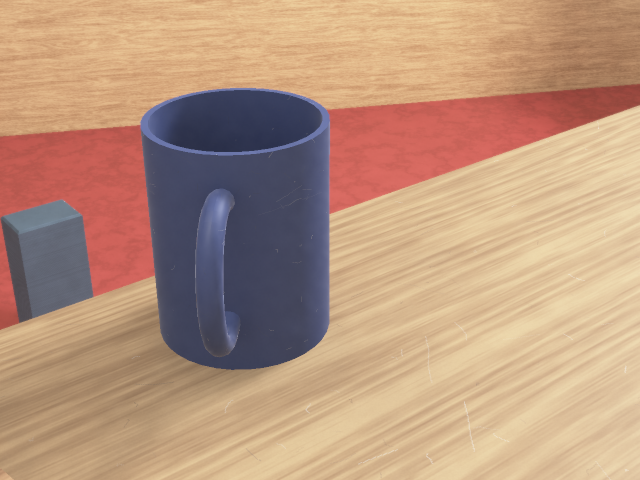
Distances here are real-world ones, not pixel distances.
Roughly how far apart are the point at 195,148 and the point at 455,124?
241.7 cm

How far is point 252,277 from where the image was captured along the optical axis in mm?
371

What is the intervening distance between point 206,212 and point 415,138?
2376mm

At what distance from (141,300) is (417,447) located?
0.159m

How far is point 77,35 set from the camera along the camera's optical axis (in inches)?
102.92

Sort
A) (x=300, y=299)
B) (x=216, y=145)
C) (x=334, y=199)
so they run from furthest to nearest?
(x=334, y=199) → (x=216, y=145) → (x=300, y=299)

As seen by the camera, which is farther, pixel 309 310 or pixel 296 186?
pixel 309 310

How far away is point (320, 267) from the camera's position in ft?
1.288

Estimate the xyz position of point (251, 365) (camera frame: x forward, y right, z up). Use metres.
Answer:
(0.391, -0.029, -0.052)

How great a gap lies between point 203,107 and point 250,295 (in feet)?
0.296

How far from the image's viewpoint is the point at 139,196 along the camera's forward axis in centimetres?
233.7

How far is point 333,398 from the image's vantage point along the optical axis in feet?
1.227

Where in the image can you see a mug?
(258, 227)

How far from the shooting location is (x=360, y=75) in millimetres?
2858

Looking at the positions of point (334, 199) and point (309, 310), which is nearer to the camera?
point (309, 310)

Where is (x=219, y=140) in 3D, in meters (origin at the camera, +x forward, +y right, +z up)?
(0.420, -0.045, 0.045)

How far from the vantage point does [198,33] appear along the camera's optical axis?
8.818 ft

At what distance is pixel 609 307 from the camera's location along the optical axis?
17.07 inches
